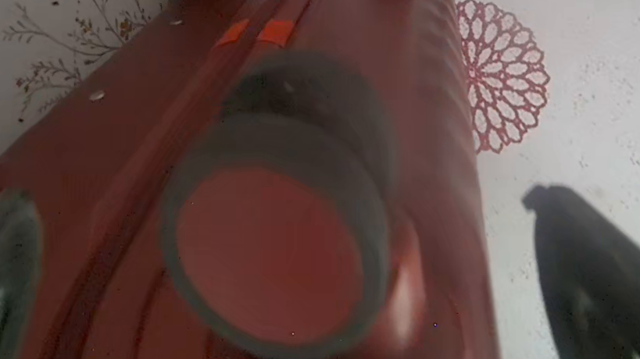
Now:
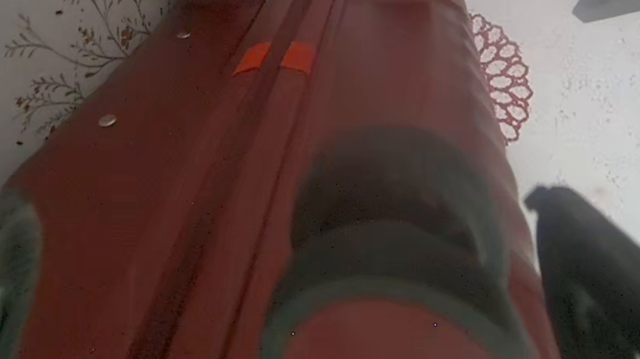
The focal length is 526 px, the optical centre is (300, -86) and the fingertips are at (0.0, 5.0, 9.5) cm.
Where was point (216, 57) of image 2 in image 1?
[203, 39]
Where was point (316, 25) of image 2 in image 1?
[297, 4]
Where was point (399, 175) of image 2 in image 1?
[295, 87]
